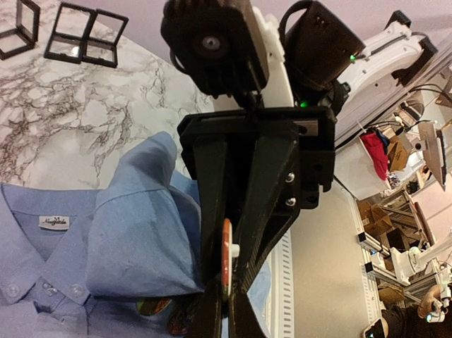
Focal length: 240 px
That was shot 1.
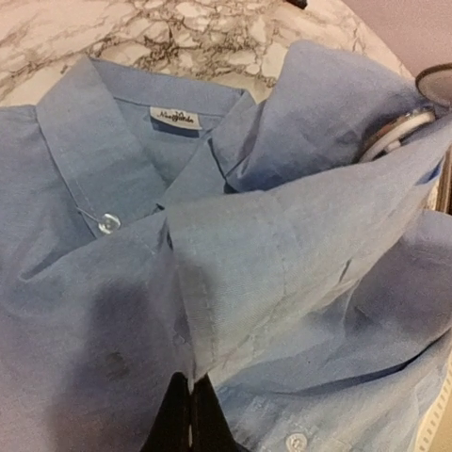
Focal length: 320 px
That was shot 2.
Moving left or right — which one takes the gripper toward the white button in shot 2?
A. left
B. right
B.

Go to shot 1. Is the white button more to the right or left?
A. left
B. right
A.

